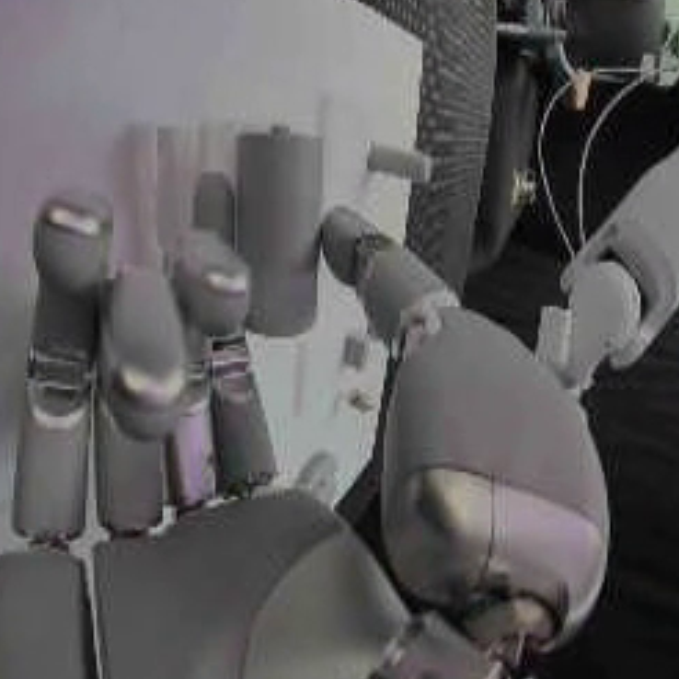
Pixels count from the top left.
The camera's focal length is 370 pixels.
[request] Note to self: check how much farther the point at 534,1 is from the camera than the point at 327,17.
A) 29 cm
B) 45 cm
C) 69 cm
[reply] C)
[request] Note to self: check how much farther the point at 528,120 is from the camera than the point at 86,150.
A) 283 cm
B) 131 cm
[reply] B)
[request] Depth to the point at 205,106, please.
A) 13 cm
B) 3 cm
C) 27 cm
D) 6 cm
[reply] A)
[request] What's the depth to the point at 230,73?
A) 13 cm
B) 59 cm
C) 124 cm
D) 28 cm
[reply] A)
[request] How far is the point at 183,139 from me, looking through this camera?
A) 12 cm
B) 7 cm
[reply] A)
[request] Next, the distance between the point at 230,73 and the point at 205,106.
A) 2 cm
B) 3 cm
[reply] A)
